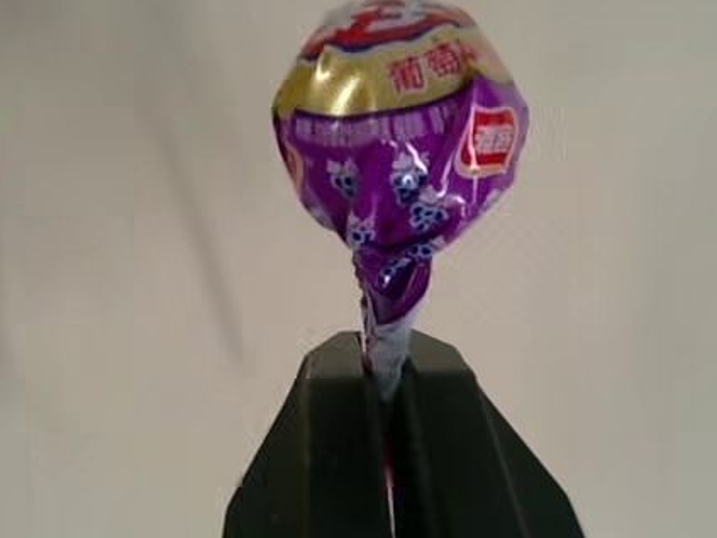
is point (499, 68) closer than 3.9 centimetres to the camera
no
camera to the purple-wrapped lollipop at (400, 112) distance pls
I need it in cm.
7.4 centimetres
What depth does the camera see point (395, 375) at, in cm?
8.1 centimetres
depth from camera for point (341, 58)
I need it in cm.
7.6 centimetres
Which has the larger distance to the camera, point (417, 138) or point (177, 304)?
point (177, 304)
Estimate depth: point (461, 440). I need it in cm.
7.2 centimetres
How far apart, point to point, are point (499, 68) and the purple-wrapped lollipop at (400, 112), in cm?
1.4 centimetres
What's the camera depth reading for point (472, 117), in cm?
7.5 centimetres
